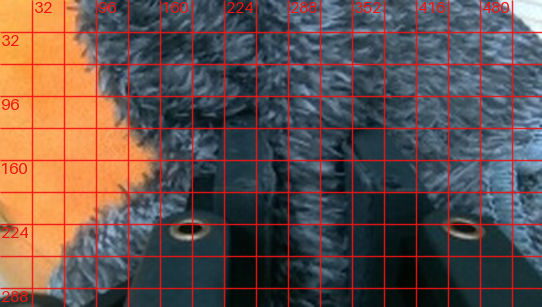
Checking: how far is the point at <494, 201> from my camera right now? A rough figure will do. ~0.10 m
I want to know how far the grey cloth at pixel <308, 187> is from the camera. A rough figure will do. ~0.09 m
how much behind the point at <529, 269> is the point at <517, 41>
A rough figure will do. ~0.05 m
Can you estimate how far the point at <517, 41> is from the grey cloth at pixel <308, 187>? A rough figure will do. ~0.07 m
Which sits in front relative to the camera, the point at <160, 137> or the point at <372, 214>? the point at <372, 214>
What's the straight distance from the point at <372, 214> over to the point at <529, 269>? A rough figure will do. ~0.02 m
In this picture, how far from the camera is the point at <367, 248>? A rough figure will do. ~0.08 m
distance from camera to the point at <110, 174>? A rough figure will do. ~0.12 m
